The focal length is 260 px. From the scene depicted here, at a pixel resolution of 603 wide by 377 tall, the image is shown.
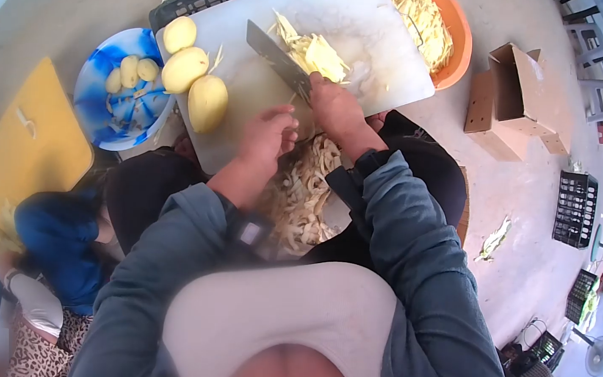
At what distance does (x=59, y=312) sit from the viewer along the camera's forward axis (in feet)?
0.924

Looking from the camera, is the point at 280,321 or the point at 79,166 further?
the point at 79,166

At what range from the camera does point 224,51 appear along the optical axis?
469 mm

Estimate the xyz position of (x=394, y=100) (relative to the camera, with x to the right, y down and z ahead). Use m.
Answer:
(0.209, -0.192, 0.524)

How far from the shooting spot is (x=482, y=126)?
2.440ft

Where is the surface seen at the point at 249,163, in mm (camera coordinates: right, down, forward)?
(-65, -31, 321)

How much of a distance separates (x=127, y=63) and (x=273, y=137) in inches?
25.90

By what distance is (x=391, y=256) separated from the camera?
12.56 inches

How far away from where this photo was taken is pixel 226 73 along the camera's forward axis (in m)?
0.471

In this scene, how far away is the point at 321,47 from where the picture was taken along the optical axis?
46.9cm

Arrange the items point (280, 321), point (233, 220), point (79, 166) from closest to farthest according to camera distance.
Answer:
point (280, 321) → point (233, 220) → point (79, 166)

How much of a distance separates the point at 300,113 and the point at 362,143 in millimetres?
194

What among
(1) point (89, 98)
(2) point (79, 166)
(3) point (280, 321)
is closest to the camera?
(3) point (280, 321)

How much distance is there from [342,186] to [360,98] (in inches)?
9.37

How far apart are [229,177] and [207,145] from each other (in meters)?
0.197

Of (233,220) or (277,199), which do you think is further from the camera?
(277,199)

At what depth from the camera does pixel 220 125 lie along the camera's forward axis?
0.466 metres

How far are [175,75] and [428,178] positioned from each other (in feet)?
1.585

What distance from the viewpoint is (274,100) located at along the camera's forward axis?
48.0cm

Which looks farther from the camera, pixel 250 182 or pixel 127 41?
pixel 127 41

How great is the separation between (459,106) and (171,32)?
993mm

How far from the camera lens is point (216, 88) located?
0.423 m

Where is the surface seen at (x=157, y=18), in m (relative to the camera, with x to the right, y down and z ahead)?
(-0.318, -0.407, 0.444)
